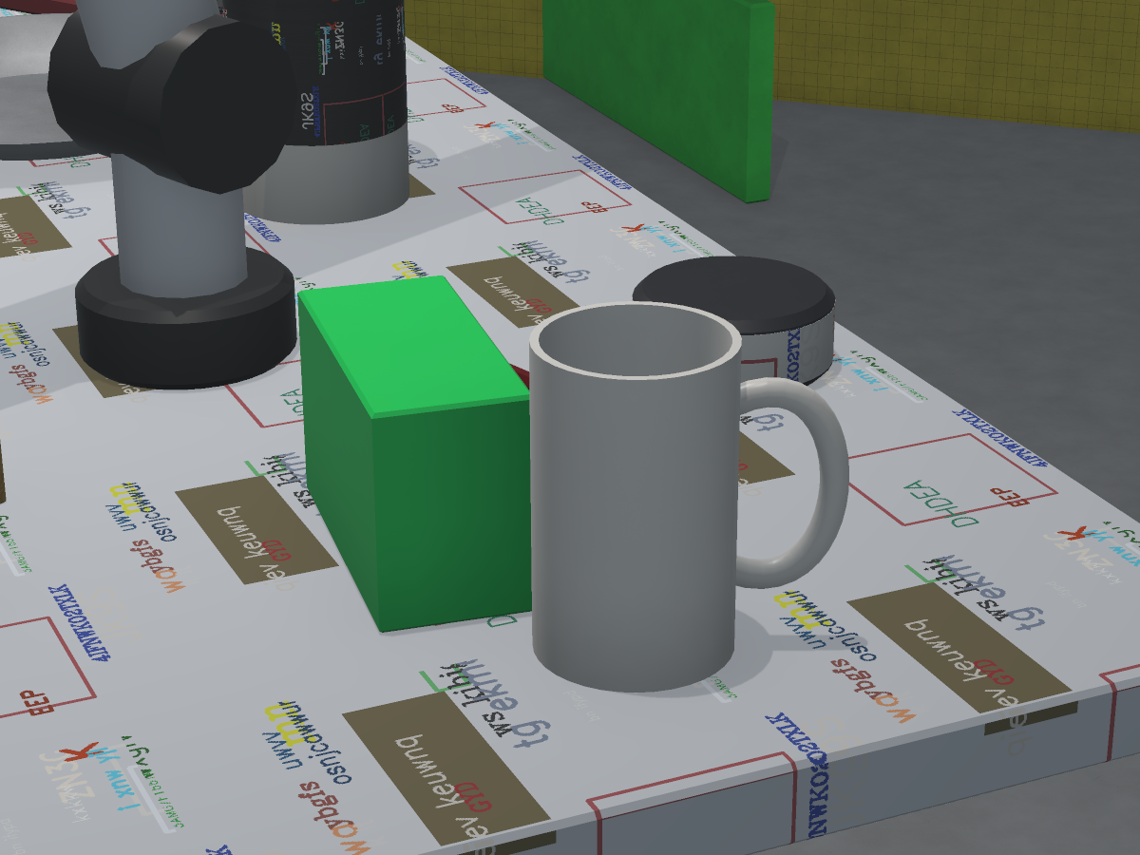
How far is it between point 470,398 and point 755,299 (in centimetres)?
24.4

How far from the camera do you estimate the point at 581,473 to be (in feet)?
2.744

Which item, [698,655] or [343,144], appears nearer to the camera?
[698,655]

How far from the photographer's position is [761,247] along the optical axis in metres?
3.295

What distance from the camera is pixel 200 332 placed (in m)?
1.085

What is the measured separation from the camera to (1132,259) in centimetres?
324.9

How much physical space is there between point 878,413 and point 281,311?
0.253 m

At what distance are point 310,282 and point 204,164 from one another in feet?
0.517

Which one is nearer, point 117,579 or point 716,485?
point 716,485

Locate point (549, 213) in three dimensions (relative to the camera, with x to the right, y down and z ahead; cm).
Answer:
(-1.0, -10.6, 130.2)

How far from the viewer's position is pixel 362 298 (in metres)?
0.965

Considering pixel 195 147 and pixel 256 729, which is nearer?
pixel 256 729

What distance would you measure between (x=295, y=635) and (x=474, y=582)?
0.063m

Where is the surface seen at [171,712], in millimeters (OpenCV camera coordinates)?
(-128, 92, 852)

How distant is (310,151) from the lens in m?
1.273

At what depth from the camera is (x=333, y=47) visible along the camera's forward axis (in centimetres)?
125.4

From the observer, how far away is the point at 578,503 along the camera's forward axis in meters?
0.841
